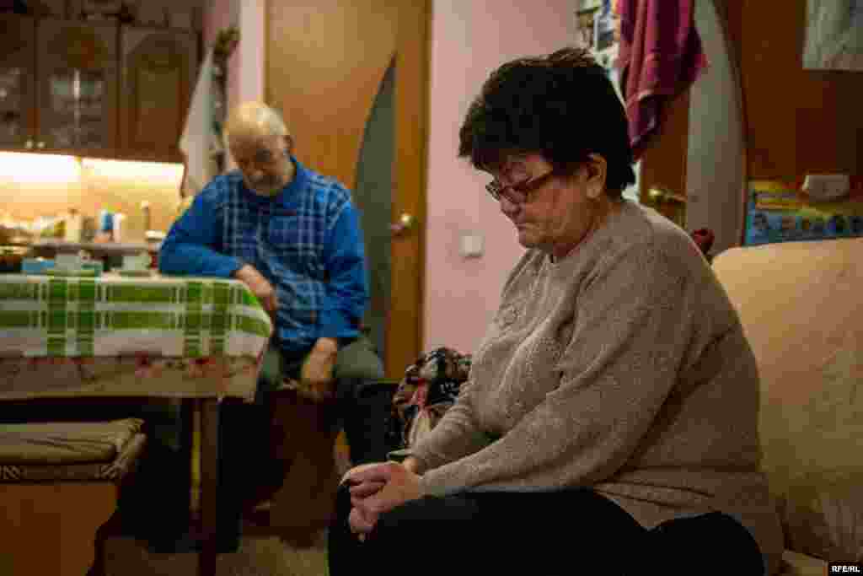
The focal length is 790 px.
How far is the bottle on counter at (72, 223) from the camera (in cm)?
463.7
